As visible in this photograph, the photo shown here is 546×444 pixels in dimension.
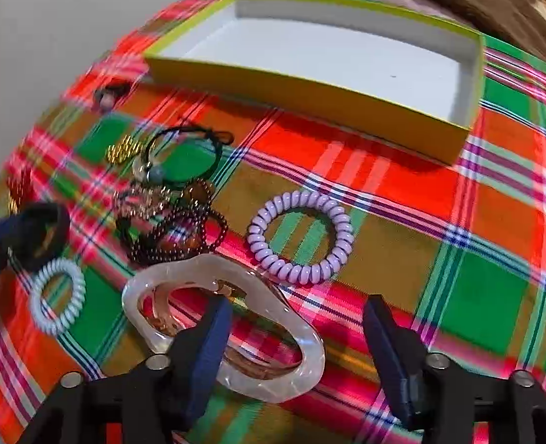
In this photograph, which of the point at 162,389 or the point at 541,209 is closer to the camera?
the point at 162,389

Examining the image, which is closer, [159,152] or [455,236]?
[455,236]

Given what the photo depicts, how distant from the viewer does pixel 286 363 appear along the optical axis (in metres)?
0.13

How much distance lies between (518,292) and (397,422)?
0.304ft

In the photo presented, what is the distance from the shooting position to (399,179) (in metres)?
0.17

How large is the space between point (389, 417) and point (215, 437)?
0.08 m

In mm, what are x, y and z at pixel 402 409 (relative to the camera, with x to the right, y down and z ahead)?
(31, 46, 60)

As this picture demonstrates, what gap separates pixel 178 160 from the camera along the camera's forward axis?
0.20 metres

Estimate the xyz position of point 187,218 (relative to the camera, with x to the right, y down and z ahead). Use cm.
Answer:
(-5.0, -0.2, 17.7)

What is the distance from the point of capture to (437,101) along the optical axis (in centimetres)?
19.3

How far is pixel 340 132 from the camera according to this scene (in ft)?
0.63

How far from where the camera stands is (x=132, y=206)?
0.19 metres

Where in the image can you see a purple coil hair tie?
[299,236]

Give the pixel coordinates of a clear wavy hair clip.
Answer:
(311,358)

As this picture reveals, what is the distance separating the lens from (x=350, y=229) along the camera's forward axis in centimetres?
15.4

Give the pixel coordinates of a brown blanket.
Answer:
(520,0)

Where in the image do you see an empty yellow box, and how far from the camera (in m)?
(311, 89), 0.179 m

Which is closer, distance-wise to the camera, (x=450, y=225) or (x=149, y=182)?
(x=450, y=225)

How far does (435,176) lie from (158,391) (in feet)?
0.57

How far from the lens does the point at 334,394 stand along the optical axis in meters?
0.12

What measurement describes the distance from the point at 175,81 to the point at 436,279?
10.06 inches
